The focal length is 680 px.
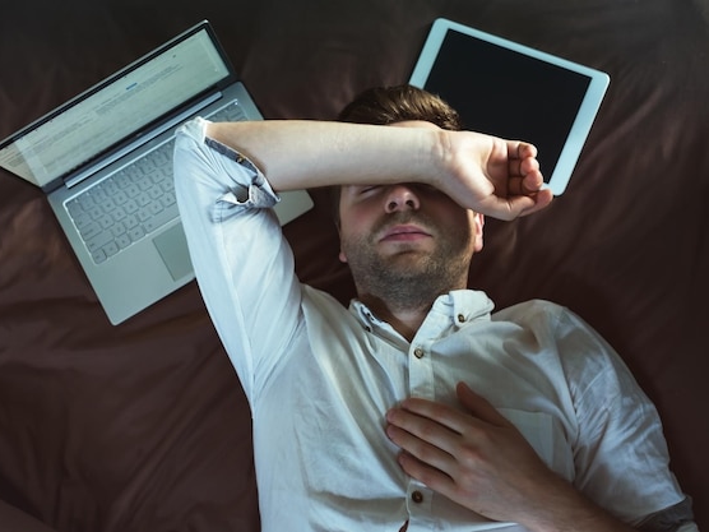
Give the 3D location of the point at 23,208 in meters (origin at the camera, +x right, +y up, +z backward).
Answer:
(-0.58, 0.10, -1.18)

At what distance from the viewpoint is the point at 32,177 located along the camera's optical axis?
1151 mm

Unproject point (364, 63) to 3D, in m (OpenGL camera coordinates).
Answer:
(0.02, 0.38, -1.27)

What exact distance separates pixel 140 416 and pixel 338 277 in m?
0.40

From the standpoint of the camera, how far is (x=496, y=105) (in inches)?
47.3

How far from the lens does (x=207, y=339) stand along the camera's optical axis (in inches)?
44.4

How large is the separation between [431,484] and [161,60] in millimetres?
774

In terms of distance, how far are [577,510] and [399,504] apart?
22 cm

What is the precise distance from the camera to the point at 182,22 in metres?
1.29

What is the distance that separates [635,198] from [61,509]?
1.06m

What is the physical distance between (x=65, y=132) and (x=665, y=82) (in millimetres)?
1033

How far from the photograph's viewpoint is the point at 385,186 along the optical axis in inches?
37.3

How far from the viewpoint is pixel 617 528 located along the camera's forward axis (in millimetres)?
846

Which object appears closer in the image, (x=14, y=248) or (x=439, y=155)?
(x=439, y=155)

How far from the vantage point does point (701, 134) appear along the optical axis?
117cm

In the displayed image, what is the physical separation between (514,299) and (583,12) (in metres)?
0.56

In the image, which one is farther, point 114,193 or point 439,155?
point 114,193

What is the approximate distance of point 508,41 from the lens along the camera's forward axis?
4.08 feet

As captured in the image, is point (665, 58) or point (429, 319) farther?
point (665, 58)

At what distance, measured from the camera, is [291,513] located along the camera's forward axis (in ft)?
2.92

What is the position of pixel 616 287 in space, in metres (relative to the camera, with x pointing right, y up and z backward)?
(0.43, -0.04, -1.12)
